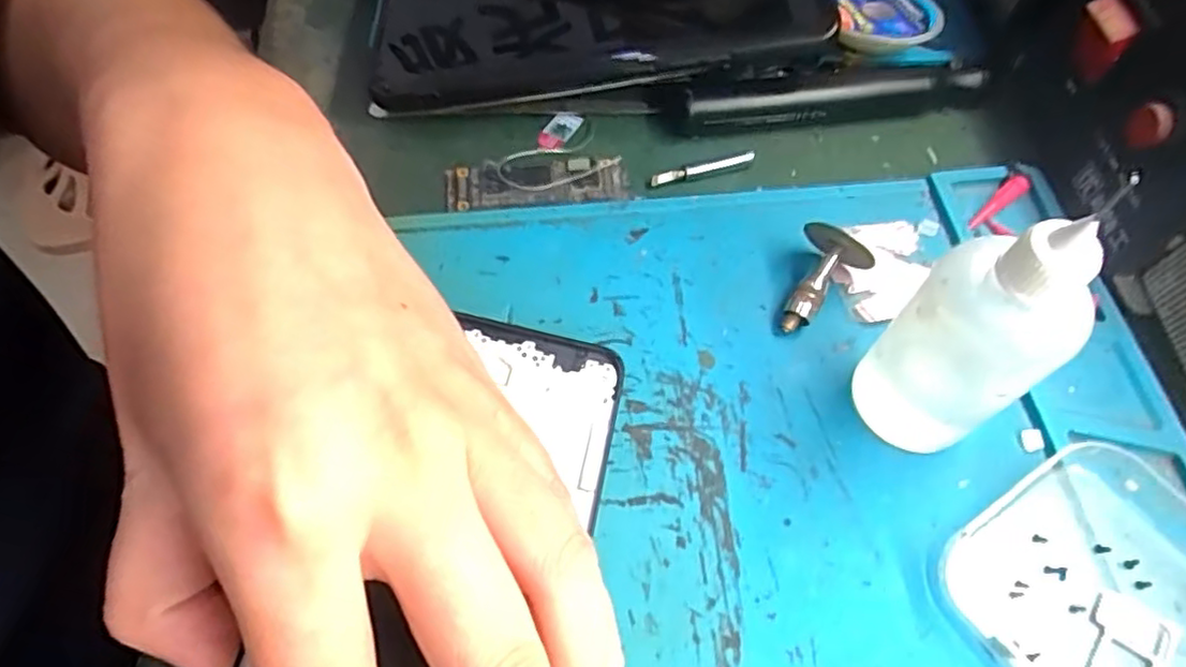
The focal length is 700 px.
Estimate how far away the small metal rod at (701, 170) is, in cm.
25.0
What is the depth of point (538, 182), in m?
0.239
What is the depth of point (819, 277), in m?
0.208
